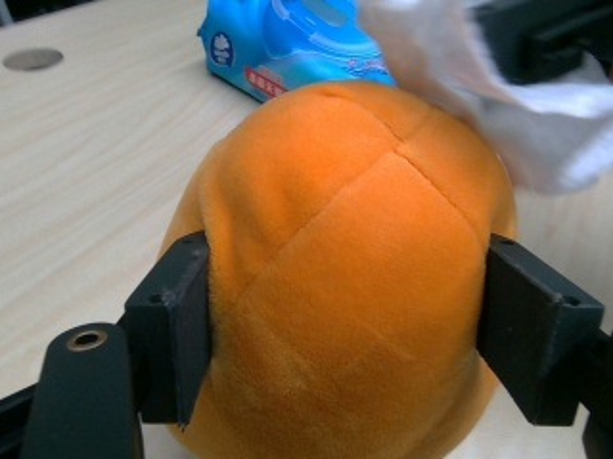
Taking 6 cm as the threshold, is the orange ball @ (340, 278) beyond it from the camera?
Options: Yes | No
Yes
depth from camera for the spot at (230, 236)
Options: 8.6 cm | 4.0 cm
8.6 cm
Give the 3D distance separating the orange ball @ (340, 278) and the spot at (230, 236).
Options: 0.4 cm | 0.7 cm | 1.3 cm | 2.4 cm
2.4 cm
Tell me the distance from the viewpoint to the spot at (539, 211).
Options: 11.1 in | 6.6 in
11.1 in
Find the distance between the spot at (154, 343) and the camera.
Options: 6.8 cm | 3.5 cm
6.8 cm
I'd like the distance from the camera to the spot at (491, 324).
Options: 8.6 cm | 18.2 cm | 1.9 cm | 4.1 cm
8.6 cm
